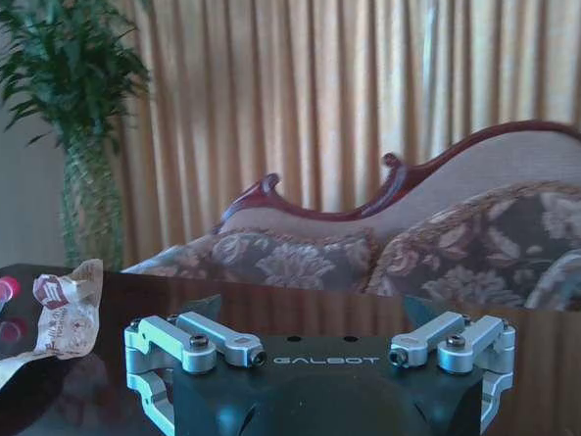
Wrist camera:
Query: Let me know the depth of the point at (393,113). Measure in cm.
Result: 208.0
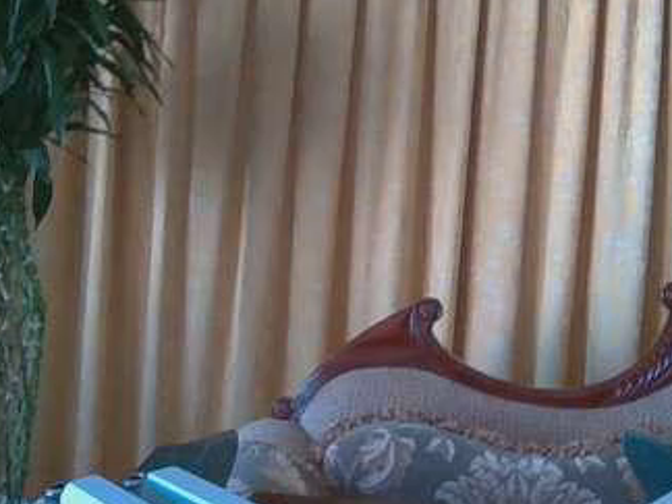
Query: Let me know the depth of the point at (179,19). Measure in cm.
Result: 250.0
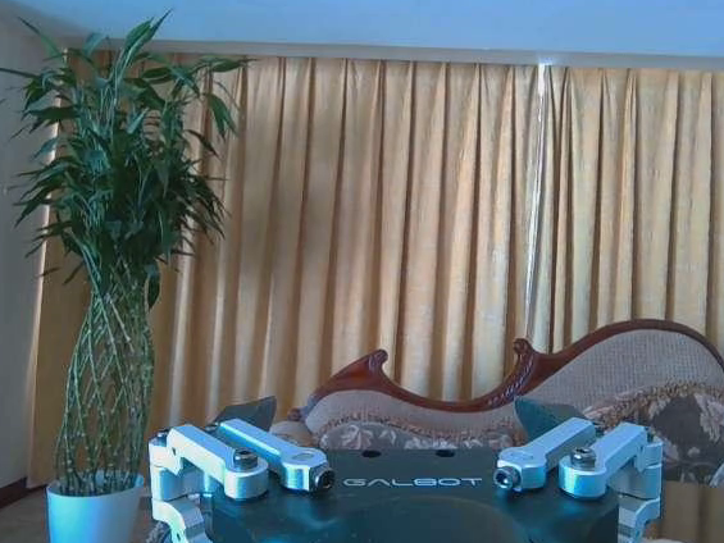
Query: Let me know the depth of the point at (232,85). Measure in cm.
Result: 269.4
